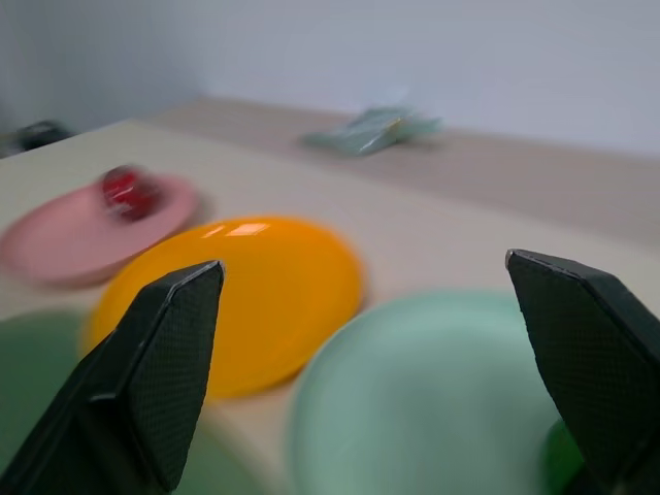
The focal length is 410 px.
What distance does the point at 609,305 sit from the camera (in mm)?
68

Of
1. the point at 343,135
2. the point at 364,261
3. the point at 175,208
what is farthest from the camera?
the point at 343,135

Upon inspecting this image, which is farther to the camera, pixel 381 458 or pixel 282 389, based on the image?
pixel 282 389

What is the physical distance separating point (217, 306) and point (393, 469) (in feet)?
0.486

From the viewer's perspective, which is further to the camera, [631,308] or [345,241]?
[345,241]

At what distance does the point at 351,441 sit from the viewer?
0.206 meters

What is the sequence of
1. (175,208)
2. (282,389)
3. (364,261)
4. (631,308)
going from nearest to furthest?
(631,308), (282,389), (364,261), (175,208)

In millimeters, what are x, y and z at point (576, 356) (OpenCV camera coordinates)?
(46, 20, 74)

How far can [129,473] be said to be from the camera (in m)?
0.060

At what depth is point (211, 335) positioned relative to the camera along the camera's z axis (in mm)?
92

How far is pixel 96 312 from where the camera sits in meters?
0.296

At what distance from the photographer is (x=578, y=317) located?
74 mm

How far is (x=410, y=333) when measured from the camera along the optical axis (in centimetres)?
25.7

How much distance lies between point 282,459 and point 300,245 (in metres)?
0.186

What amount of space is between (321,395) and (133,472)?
172 mm

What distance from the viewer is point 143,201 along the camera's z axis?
0.432m

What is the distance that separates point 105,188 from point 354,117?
386 millimetres

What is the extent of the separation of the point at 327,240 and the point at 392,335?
11.3 cm

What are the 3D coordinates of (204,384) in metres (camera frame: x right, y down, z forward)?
(-0.025, 0.029, 0.085)

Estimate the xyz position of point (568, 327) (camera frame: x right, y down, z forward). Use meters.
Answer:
(0.046, 0.015, 0.076)

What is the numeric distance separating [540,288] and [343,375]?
16.7 cm

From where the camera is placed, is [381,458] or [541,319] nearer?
[541,319]

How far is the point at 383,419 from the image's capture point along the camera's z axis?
215 mm
